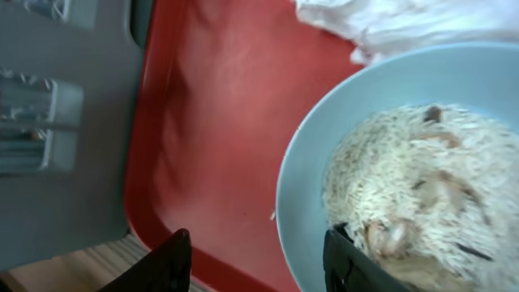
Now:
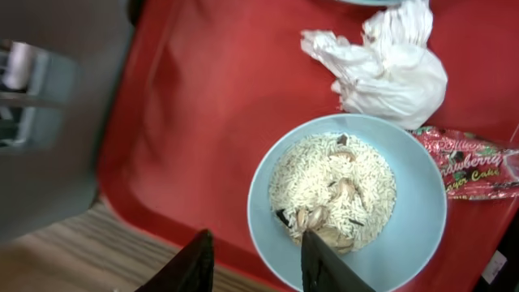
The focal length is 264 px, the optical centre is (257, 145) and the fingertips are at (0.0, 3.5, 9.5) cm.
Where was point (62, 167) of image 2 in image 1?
[88, 190]
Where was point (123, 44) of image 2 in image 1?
[135, 68]
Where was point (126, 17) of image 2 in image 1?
[133, 41]
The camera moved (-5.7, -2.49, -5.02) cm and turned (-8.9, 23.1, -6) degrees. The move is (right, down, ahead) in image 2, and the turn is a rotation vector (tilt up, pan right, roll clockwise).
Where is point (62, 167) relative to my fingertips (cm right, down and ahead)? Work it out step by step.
Match in image 1: (88, 190)
Lens distortion: small
Corrected for the turn = (88, 190) rotated by (8.9, -23.1, 6) degrees = (-130, 126)
Shift in x = -130 − 62 = -192 px
Pixels from centre = -130 − 257 = -387 px
Depth = (focal length × move right − pixels from centre × move ahead) ÷ shift = (264 × (-5.7) − (-387) × (-5.02)) ÷ (-192) = (-1504.8 − 1942.74) ÷ (-192) = -3447.54 ÷ (-192) = 18.0 cm
Right of the camera ≈ -13.5 cm
Down from the camera ≈ 1.5 cm
From the fingertips = (right, down, depth) − fingertips = (-13.5, 1.5, 18.0) − (0.0, 3.5, 9.5) = (-13.5, -2.0, 8.5) cm
Between the fingers? no
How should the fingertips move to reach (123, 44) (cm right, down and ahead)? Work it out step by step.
Match in image 1: (135, 68)
Lens distortion: small
Corrected for the turn = (135, 68) rotated by (8.9, -23.1, 6) degrees = (-38, -44)
Shift in x = -38 − 123 = -161 px
Pixels from centre = -38 − 257 = -295 px
Depth = (focal length × move right − pixels from centre × move ahead) ÷ shift = (264 × (-5.7) − (-295) × (-5.02)) ÷ (-161) = (-1504.8 − 1480.9) ÷ (-161) = -2985.7 ÷ (-161) = 18.5 cm
Right of the camera = (x − centre x) × depth ÷ focal length = (123 − 257) × 18.5 ÷ 264 = -9.4 cm
Down from the camera = (y − centre y) × depth ÷ focal length = (44 − 145) × 18.5 ÷ 264 = -7.1 cm
From the fingertips = (right, down, depth) − fingertips = (-9.4, -7.1, 18.5) − (0.0, 3.5, 9.5) = (-9.4, -10.6, 9.0) cm
Between the fingers? no
